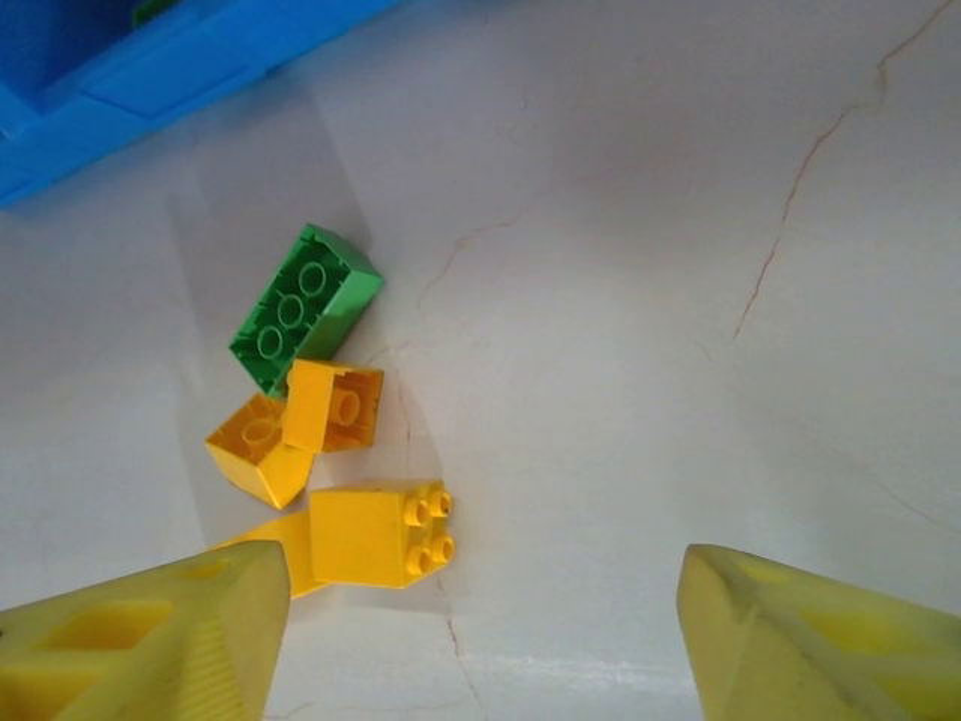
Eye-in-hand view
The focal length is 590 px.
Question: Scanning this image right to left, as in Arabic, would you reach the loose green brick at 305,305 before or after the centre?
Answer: after

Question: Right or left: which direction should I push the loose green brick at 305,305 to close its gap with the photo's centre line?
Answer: right

